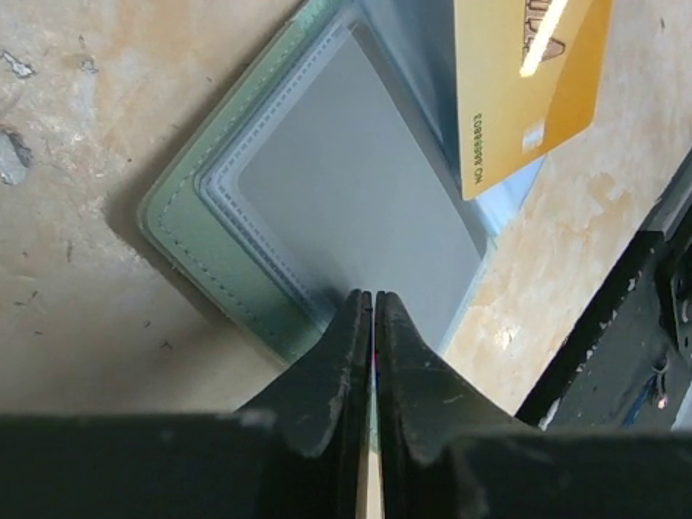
What's the distance between the surface at <490, 149> and the surface at <413, 249>?
Answer:
3.6 cm.
Which of the two, the surface at <490, 149> or the surface at <274, 410>, is further from the camera?
Answer:
The surface at <490, 149>.
What's the depth of the surface at <95, 171> in this frame?
Answer:
11.6 cm.
I need to know: is the surface at <138, 117> nearer the camera than the surface at <328, 275> is?
Answer:
Yes.
Estimate depth: the surface at <543, 404>.
Answer:
25.9 cm.
What's the distance to the surface at <413, 249> from the camera position?
Answer:
17.4 cm.
